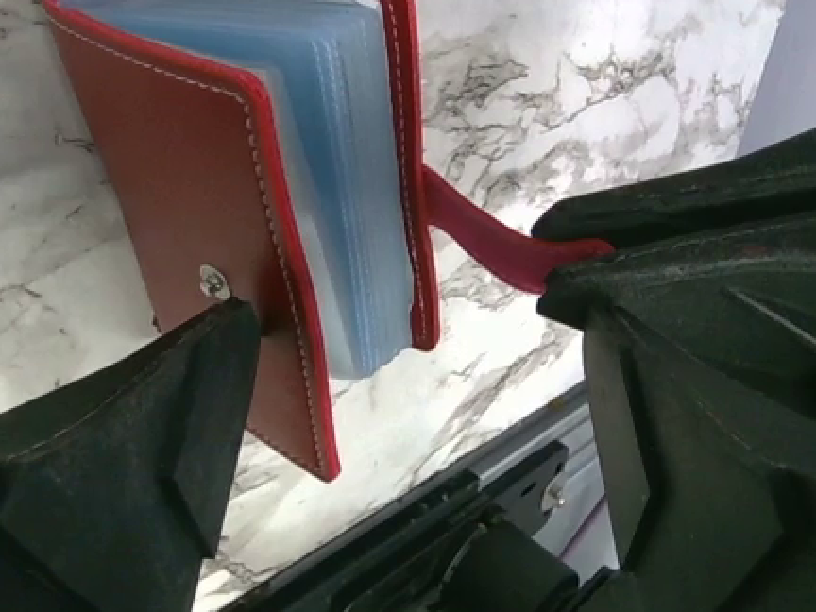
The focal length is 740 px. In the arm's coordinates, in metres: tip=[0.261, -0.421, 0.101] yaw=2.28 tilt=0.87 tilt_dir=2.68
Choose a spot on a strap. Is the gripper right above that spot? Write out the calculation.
Strap: at (514, 257)
Where the gripper would land: (347, 276)
Gap right in the picture ≈ 0.024 m
Gap up in the picture ≈ 0.006 m
Picture right, in the arm's axes = (cos(yaw), sin(yaw)) = (cos(2.28), sin(2.28)) = (-0.651, 0.759)
Picture up, in the arm's axes = (-sin(yaw), cos(yaw)) = (-0.759, -0.651)
Move = gap right × picture right + gap up × picture up = 0.024 × (-0.651, 0.759) + 0.006 × (-0.759, -0.651) = (-0.020, 0.014) m
Goal = tip + move = (0.261, -0.421) + (-0.020, 0.014) = (0.241, -0.407) m
Distance to move = √((-0.020)² + 0.014²) = 0.024 m
Lined up (within 0.02 m)? 0.024 ≥ 0.02, so no
